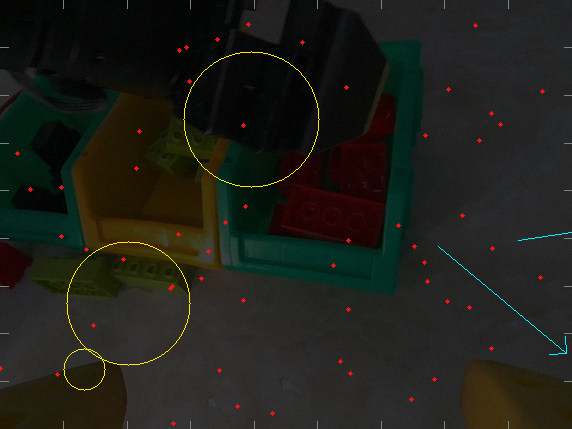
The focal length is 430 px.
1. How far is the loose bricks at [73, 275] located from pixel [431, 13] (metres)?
0.432 meters.
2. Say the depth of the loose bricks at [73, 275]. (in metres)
0.328 meters.
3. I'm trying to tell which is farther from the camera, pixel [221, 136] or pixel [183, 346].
Pixel [183, 346].
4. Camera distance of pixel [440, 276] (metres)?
0.291 meters.
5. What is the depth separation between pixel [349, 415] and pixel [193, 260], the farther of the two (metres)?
0.047 meters.
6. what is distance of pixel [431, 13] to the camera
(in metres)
0.452 meters.
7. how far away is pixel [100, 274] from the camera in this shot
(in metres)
0.328 meters.
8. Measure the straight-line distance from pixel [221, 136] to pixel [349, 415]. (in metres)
0.186 meters.
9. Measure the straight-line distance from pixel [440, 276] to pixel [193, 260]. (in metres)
0.173 meters.
